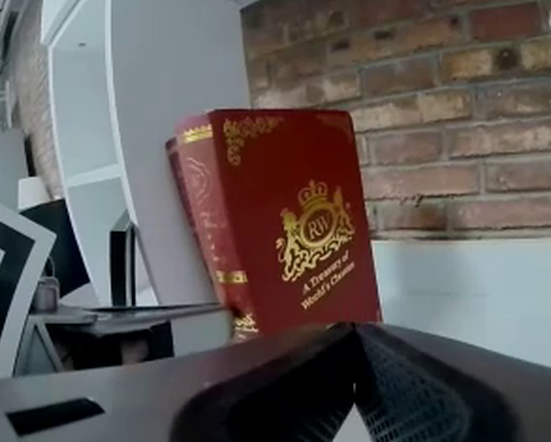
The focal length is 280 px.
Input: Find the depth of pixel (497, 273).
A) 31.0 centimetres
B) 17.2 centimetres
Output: A
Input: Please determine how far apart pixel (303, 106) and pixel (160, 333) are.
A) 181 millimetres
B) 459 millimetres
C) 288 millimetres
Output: B
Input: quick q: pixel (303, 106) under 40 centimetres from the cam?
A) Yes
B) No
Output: B
